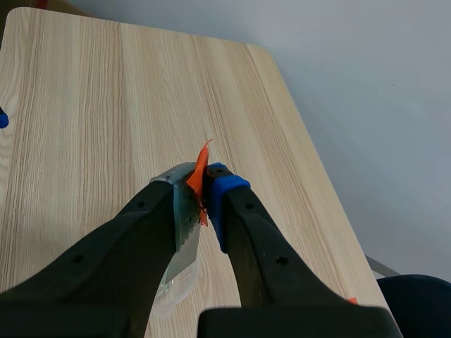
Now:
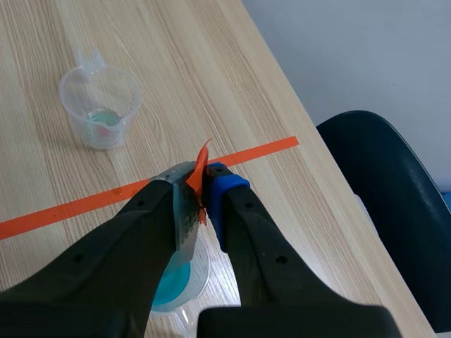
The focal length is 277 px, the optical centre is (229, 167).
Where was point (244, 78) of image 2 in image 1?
[302, 219]
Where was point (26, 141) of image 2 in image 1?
hidden
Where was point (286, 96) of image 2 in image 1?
[346, 243]
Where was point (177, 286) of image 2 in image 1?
out of view
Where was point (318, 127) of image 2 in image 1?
[379, 281]
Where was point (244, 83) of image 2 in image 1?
[303, 225]
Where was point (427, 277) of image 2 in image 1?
out of view
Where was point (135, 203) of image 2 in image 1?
on the gripper
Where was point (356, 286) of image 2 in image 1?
out of view
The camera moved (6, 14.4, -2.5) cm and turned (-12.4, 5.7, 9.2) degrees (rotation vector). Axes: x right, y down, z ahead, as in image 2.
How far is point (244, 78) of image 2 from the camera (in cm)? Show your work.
In image 1: (302, 219)
Lens distortion: small
Corrected for the turn = (302, 219) rotated by (12.4, -5.7, -9.2) degrees = (275, 148)
Disparity in y = 148 - 78 = 70 px
Pixels from centre = 148 - 167 = -19 px
Depth = (focal length × move down - pixels from centre × move ahead) / disparity = (277 × 14.4 - (-19) × (-2.5)) / 70 = (3988.8 - 47.5) / 70 = 3941.3 / 70 = 56.3 cm
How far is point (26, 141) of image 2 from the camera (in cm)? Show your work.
In image 1: hidden, so can't triangulate
Depth ≈ 36.6 cm
